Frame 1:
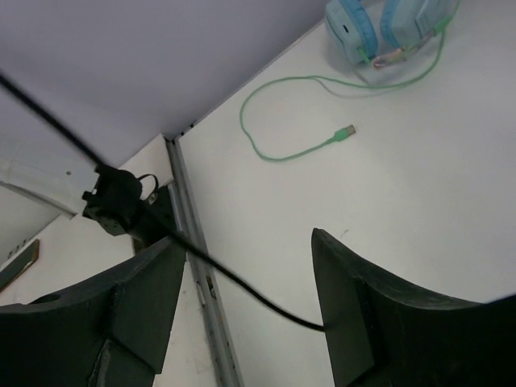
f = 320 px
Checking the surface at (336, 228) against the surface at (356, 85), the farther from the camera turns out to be the surface at (356, 85).
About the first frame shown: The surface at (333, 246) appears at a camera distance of 11.8 cm.
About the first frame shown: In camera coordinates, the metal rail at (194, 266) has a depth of 48.4 cm.
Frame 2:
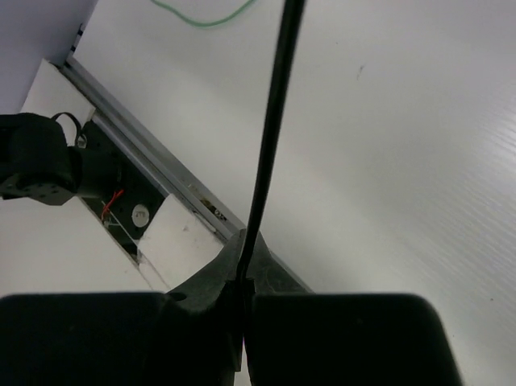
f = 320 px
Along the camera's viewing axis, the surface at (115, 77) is 45.2 cm out.
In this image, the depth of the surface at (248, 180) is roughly 33.6 cm.
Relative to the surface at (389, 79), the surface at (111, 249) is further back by 16.4 cm.
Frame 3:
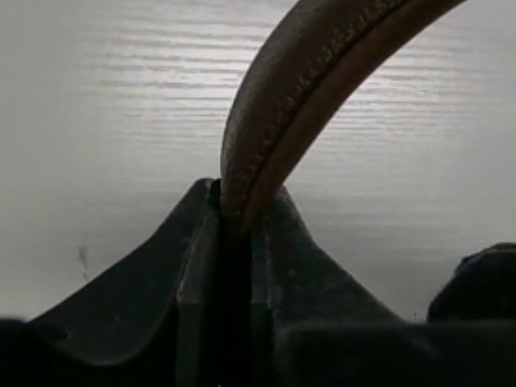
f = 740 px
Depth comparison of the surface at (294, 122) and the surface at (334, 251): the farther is the surface at (334, 251).
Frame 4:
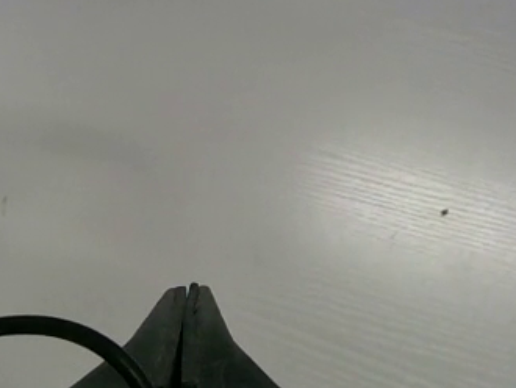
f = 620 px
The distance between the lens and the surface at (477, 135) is 39.3 cm.
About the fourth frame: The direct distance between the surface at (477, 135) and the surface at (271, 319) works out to 17.0 cm.
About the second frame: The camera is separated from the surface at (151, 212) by 39.5 cm.
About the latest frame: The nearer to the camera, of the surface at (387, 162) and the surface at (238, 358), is the surface at (238, 358).
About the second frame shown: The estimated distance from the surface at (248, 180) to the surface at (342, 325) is 30.7 cm.
